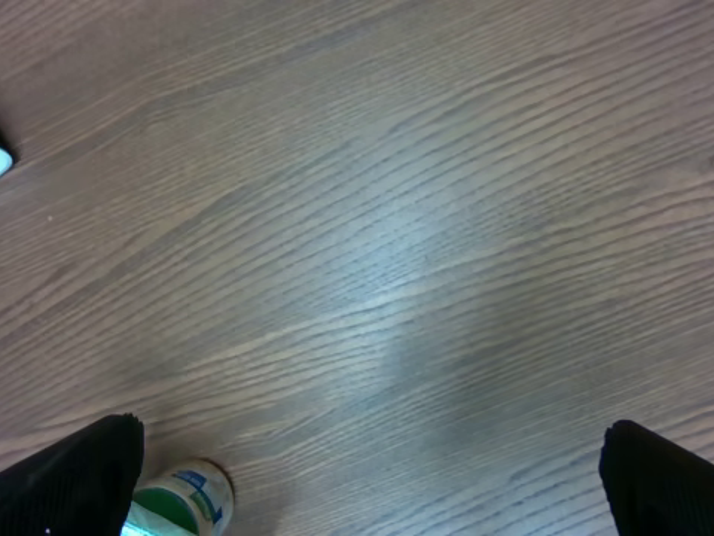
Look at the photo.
| distance camera to the surface at (0, 283) (meters) | 0.430 |
| distance camera to the surface at (136, 335) (meters) | 0.408 |
| distance camera to the surface at (247, 291) (meters) | 0.394 |
| distance camera to the surface at (448, 119) (meters) | 0.372 |
| distance camera to the surface at (476, 204) (meters) | 0.367 |
| distance camera to the surface at (510, 387) (meters) | 0.359 |
